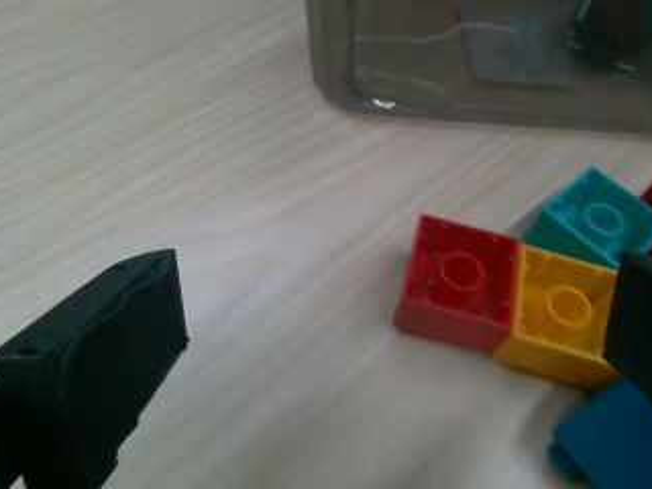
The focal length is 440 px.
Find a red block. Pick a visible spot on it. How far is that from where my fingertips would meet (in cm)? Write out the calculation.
Where the fingertips would meet: at (391, 274), depth: about 11.4 cm
Red block: at (457, 300), depth: about 13.1 cm
Ahead = object depth - fingertip depth = 13.1 - 11.4 = 1.7 cm
Right of the fingertips: about 2.1 cm
Down from the fingertips: about 0.9 cm
Distance = sqrt(ahead^2 + right^2 + down^2) = sqrt(1.7^2 + 2.1^2 + 0.9^2) = 2.8 cm
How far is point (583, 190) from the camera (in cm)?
15.9
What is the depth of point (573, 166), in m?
0.189
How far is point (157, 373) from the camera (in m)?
0.077
